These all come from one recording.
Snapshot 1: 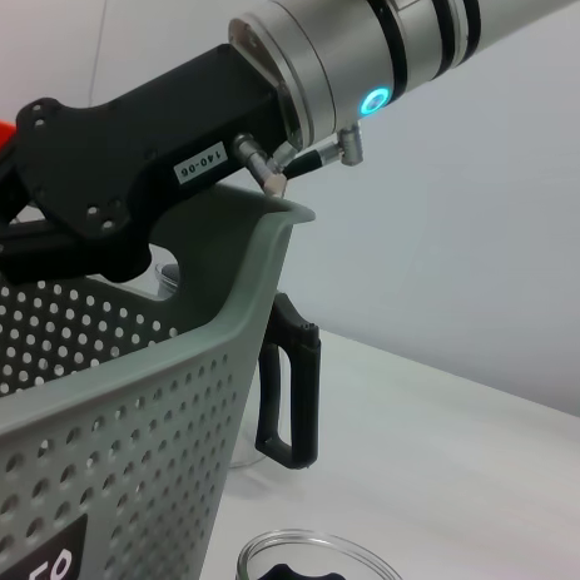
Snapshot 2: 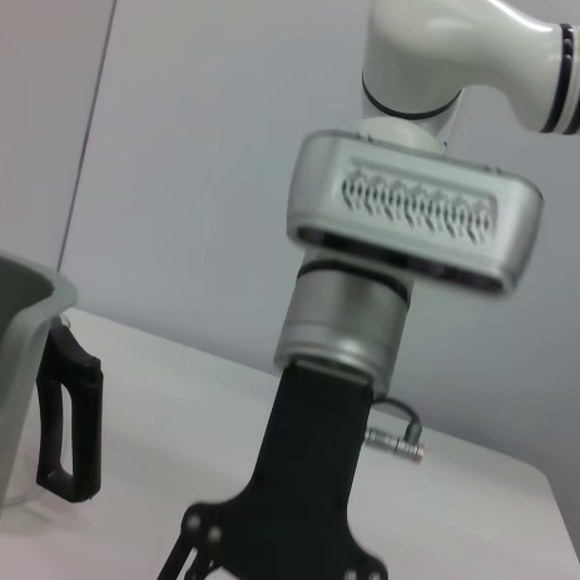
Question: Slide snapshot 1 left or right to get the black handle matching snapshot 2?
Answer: left

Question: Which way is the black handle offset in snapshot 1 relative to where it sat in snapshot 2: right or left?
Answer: right

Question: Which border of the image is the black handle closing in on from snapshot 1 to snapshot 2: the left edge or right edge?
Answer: left edge

